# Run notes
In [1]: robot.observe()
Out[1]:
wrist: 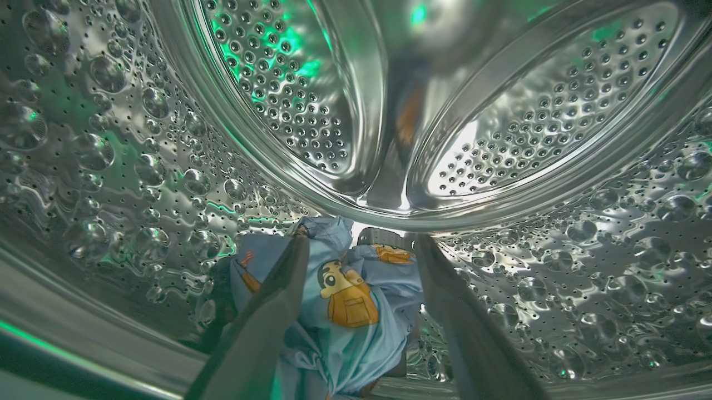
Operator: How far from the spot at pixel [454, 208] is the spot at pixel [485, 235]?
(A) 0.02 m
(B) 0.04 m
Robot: (B) 0.04 m
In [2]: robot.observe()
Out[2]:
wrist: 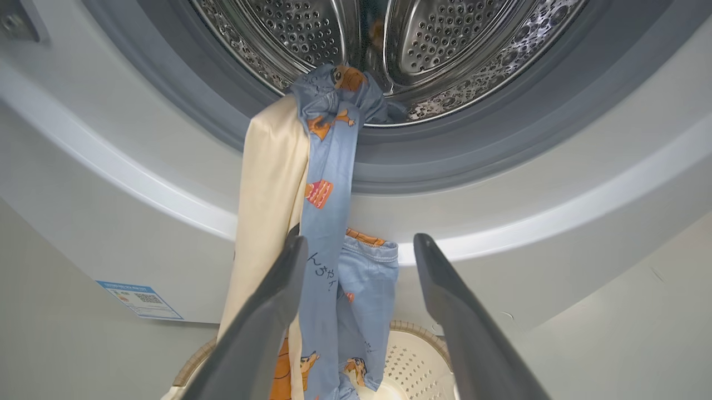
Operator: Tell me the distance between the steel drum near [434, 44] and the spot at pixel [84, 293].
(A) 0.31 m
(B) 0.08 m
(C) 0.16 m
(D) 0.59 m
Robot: (D) 0.59 m
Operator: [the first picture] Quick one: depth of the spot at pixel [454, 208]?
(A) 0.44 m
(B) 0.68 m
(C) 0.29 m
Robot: (C) 0.29 m
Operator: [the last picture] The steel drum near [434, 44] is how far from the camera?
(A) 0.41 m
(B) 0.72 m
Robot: (A) 0.41 m
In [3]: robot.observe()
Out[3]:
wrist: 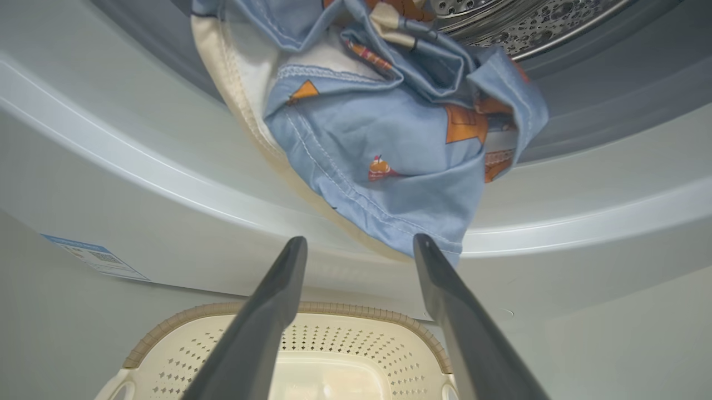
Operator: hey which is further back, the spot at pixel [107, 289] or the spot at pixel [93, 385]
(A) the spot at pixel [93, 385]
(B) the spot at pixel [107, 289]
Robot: (B) the spot at pixel [107, 289]
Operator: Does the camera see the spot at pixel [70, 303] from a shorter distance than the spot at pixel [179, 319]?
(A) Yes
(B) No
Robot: (B) No
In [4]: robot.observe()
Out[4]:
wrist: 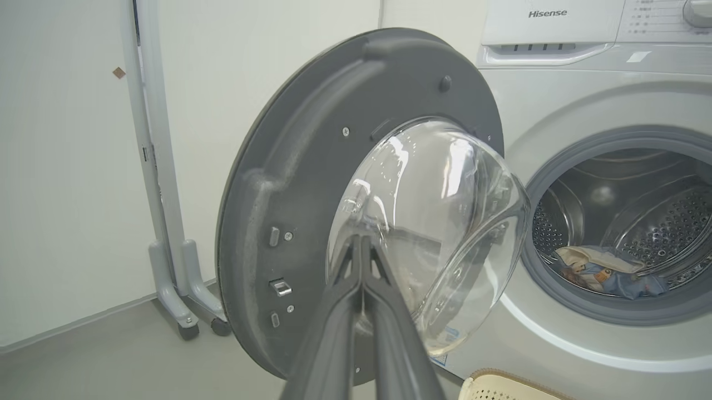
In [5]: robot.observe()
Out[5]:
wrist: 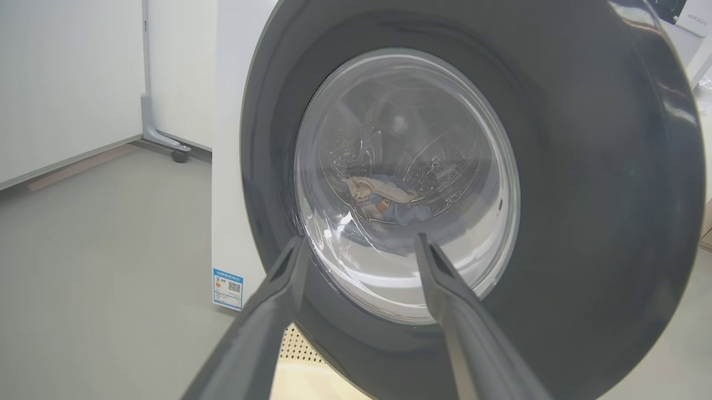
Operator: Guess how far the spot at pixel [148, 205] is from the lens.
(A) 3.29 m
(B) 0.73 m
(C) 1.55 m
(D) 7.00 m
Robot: (B) 0.73 m
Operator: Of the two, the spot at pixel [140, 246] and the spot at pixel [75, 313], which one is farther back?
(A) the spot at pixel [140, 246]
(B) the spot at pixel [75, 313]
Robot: (A) the spot at pixel [140, 246]
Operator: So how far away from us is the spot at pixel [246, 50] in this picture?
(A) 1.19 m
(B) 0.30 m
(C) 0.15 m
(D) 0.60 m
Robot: (B) 0.30 m
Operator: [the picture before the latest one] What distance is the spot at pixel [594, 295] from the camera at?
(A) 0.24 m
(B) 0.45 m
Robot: (B) 0.45 m
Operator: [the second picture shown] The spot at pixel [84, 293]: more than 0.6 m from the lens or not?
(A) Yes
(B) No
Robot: (B) No
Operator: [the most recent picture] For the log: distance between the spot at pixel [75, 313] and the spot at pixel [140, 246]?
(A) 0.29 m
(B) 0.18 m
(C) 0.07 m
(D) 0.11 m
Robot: (B) 0.18 m
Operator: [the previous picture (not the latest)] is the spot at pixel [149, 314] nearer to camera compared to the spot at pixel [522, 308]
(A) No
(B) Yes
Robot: (A) No
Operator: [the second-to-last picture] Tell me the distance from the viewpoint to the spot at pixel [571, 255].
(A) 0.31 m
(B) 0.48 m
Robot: (B) 0.48 m
